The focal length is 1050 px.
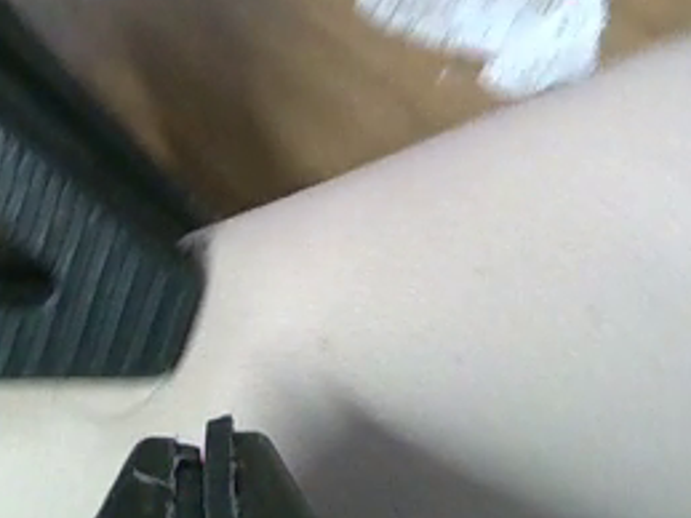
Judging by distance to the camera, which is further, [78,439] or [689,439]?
[78,439]

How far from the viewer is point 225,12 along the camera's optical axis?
0.145 m

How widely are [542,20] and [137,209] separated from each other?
48mm

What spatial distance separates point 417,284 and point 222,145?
1.96 inches

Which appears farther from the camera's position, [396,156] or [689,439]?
[396,156]

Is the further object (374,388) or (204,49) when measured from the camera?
(204,49)

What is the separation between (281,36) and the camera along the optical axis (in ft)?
0.449

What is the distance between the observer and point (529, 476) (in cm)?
8.8

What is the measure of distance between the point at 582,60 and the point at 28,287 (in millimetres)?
65

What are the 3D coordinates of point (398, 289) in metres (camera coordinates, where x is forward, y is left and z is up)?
(0.101, -0.005, -0.003)

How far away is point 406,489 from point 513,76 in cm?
4.5

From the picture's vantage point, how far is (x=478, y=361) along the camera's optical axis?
9.3 cm

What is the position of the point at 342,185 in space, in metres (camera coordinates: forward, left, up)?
(0.111, 0.000, 0.008)

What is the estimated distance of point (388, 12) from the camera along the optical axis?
12.6 centimetres

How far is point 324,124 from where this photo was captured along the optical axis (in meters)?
0.129

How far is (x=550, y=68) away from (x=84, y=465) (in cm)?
7.0

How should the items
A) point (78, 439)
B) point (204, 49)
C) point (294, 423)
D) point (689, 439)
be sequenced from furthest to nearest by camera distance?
point (204, 49), point (78, 439), point (294, 423), point (689, 439)

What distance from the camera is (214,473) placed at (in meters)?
0.085

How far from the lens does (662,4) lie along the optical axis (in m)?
0.104

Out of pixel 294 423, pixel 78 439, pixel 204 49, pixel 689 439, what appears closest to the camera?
pixel 689 439

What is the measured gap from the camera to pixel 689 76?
89 mm

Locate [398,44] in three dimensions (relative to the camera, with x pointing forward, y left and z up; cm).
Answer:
(12.4, -0.6, 2.6)
